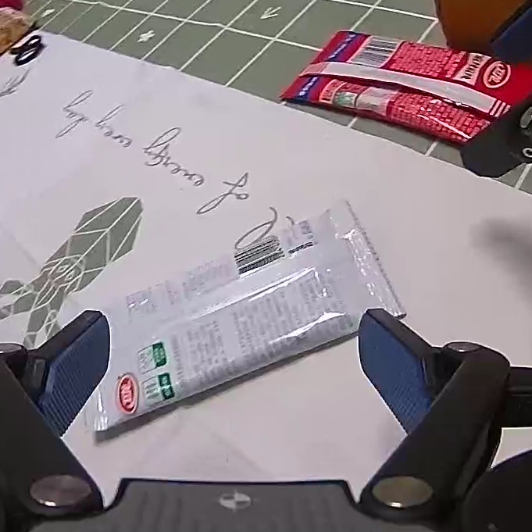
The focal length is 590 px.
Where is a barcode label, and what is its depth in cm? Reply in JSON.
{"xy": [262, 251], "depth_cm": 25.0}
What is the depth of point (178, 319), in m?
0.242
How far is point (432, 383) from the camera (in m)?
0.101
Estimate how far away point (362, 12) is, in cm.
35.8
